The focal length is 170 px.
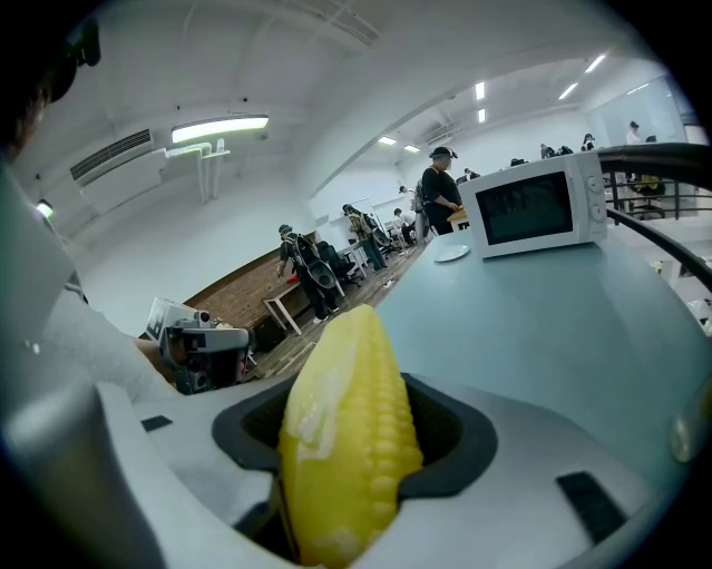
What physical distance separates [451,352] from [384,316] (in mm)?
244

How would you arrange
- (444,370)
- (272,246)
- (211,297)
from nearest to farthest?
(444,370) < (211,297) < (272,246)

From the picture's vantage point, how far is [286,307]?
10.430 ft

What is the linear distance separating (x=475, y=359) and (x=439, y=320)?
139 mm

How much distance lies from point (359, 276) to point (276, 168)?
3.057 metres

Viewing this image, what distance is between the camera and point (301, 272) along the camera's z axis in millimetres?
2484

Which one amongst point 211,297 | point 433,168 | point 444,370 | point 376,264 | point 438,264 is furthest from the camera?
point 376,264

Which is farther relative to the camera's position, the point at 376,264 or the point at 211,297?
the point at 376,264

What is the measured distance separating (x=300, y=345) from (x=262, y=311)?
1208 millimetres

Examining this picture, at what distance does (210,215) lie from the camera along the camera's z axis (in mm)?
2254

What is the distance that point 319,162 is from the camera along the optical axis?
2.742 meters

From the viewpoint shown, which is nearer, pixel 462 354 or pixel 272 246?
pixel 462 354

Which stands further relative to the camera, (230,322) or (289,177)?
(289,177)

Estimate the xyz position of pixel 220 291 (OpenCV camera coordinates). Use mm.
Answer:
(-2282, 95, 2407)

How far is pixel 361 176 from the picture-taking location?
4.856 meters

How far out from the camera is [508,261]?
396mm

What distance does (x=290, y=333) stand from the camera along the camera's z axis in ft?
9.115

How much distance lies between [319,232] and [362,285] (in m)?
1.606

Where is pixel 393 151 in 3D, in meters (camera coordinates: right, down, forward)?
(1.382, -4.940, 5.322)

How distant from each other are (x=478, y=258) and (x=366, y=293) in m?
2.404

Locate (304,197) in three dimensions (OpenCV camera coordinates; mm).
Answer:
(-1149, -1955, 3500)

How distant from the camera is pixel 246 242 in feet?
8.810

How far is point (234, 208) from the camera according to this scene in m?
2.536
